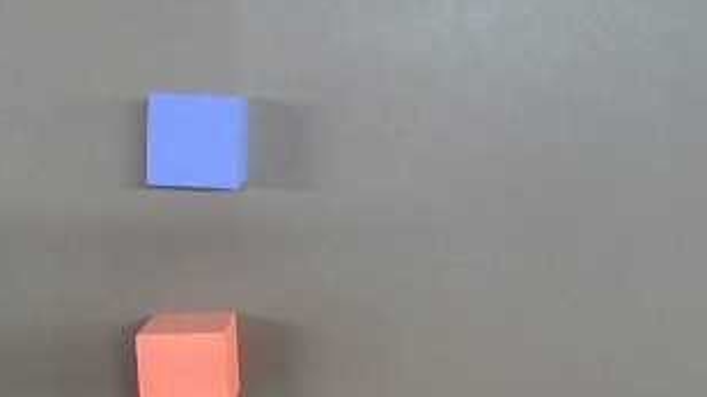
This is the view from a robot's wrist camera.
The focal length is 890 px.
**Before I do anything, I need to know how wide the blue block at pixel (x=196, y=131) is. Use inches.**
2.5 in

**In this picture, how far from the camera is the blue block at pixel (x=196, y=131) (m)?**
0.578 m

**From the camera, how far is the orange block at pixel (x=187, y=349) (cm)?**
60.9 cm

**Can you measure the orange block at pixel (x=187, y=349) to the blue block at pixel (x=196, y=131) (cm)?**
14.9 cm

